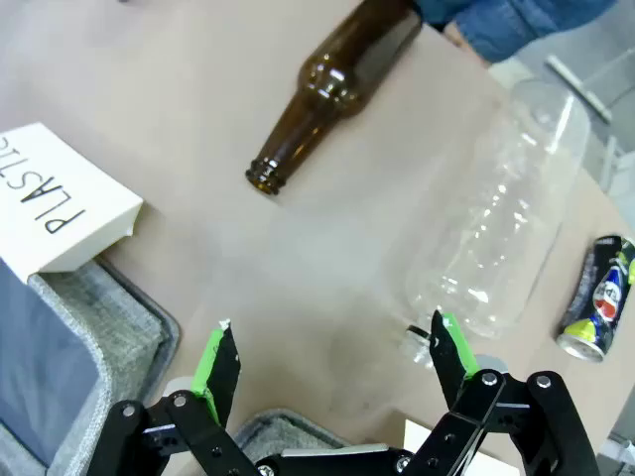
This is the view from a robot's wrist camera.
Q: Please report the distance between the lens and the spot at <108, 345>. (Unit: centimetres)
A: 15.1 centimetres
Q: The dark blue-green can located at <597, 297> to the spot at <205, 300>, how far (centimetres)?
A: 31.6 centimetres
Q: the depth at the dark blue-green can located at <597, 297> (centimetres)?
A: 23.9 centimetres
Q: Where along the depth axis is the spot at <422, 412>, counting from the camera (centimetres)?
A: 25.0 centimetres
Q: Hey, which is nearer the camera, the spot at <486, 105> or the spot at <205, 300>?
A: The spot at <205, 300>
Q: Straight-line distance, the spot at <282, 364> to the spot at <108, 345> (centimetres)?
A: 12.5 centimetres
